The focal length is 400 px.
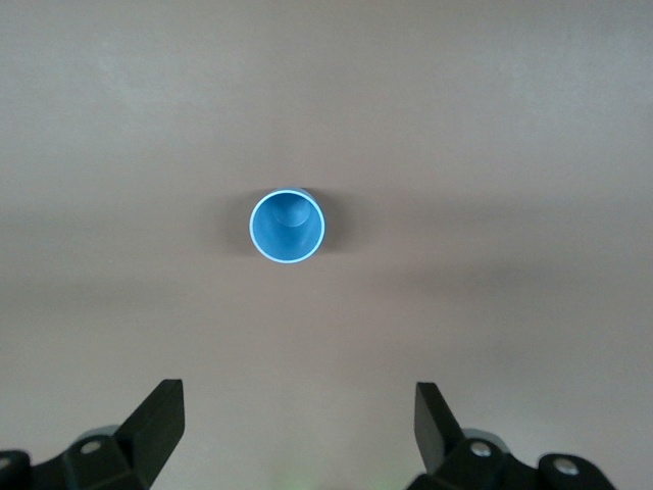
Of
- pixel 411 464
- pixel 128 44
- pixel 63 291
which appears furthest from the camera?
pixel 411 464

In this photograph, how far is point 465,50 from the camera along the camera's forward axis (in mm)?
467

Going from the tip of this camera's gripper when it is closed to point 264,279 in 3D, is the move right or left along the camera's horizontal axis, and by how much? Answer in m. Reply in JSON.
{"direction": "left", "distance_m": 0.078}

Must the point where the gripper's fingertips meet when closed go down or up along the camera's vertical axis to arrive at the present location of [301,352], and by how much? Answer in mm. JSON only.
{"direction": "down", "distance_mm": 95}

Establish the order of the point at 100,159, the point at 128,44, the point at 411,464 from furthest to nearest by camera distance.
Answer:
the point at 411,464
the point at 100,159
the point at 128,44

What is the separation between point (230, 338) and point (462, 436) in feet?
1.63

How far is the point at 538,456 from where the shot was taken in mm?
641

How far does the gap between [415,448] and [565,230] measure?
0.41 m

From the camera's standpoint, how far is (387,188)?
51.2 centimetres

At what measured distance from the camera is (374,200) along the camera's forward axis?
0.52m

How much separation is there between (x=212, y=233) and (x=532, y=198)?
42.5 centimetres

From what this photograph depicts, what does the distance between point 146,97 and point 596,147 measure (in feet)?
1.86

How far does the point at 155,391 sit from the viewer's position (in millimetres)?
136

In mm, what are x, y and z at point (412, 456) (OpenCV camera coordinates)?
(136, 341, 637)

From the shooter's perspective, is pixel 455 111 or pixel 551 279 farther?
pixel 551 279

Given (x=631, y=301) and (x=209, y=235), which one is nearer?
(x=209, y=235)

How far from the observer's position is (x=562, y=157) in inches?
19.85

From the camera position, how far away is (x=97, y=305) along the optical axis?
551 millimetres

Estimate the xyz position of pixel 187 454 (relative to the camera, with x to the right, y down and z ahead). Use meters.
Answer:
(-0.228, 0.334, 0.628)

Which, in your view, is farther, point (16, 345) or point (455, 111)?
point (16, 345)

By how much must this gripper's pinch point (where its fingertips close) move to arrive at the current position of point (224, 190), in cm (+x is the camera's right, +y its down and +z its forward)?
(-12.3, -13.2, 34.5)

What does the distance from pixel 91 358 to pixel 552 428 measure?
28.29 inches

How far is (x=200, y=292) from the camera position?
54.8cm

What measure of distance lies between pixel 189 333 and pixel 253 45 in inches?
15.44

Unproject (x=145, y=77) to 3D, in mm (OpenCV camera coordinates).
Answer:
(-220, -203, 468)

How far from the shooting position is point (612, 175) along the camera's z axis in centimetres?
51.2

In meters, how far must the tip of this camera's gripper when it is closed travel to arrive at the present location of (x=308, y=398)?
0.47
